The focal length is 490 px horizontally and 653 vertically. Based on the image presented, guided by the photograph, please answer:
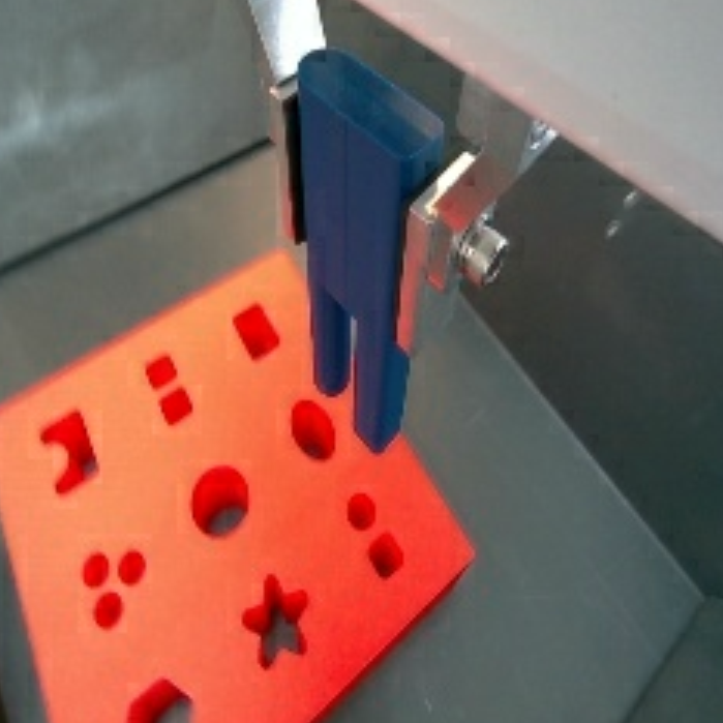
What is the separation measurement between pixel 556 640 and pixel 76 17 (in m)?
0.551

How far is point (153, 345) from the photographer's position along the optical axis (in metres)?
0.340

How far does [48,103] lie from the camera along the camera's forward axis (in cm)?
41.9

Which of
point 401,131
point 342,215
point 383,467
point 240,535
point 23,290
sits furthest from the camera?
point 23,290

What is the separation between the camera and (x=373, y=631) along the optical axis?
0.896 feet

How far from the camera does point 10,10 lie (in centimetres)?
40.0

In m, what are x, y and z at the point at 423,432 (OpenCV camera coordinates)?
(0.049, 0.043, 0.390)

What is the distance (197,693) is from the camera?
25.0 centimetres

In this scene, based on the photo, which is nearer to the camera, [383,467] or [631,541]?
[383,467]

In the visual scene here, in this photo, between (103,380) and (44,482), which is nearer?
(44,482)

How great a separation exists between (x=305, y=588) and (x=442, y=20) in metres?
0.249

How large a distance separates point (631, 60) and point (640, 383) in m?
0.340

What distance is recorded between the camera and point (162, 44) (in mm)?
463

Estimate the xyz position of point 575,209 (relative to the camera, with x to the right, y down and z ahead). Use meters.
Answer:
(0.159, -0.085, 0.364)

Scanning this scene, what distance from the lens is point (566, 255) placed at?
1.238ft

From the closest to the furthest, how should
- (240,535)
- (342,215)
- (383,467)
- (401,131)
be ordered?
(401,131)
(342,215)
(240,535)
(383,467)

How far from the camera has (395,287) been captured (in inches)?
5.03

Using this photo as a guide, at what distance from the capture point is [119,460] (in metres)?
0.300

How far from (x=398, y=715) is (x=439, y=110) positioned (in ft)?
1.192

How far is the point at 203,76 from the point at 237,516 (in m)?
0.346

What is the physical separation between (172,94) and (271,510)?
347 mm

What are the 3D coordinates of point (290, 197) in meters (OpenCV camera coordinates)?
(-0.021, -0.035, 0.138)

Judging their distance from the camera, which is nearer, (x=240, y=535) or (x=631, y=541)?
(x=240, y=535)
